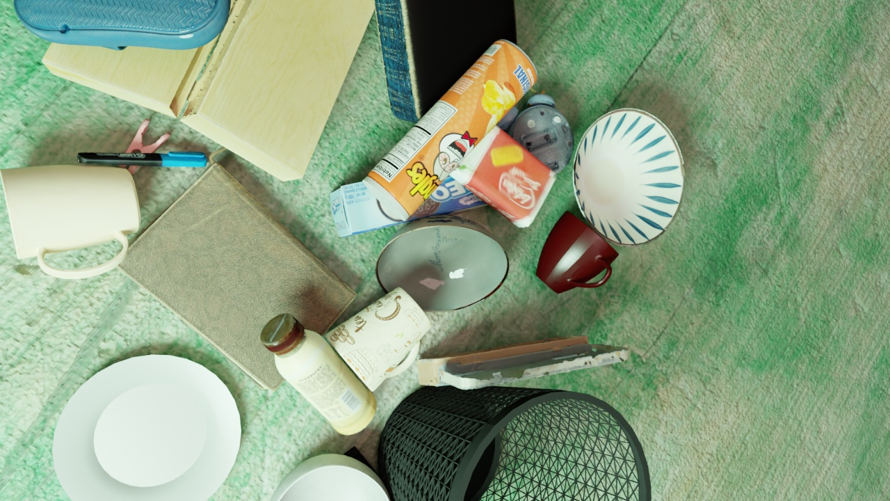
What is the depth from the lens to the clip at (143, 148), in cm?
64.9
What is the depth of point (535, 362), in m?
0.729
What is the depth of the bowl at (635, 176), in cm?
84.7
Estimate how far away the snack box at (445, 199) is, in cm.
75.1
